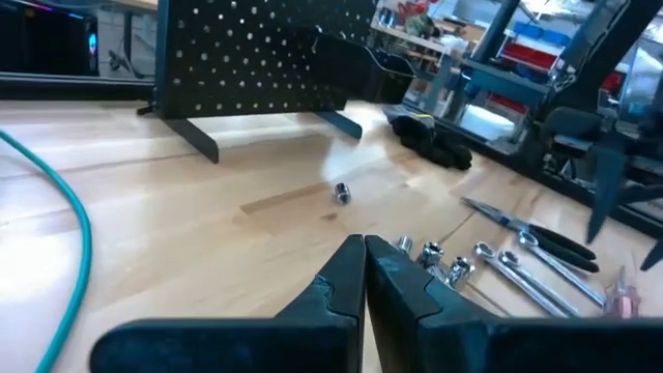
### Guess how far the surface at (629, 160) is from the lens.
281 millimeters

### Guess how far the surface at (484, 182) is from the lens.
519 millimeters

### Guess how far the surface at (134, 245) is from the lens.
207 millimeters

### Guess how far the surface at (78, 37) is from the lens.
2001 millimeters

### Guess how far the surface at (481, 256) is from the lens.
319 millimeters

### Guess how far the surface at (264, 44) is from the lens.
371 millimeters

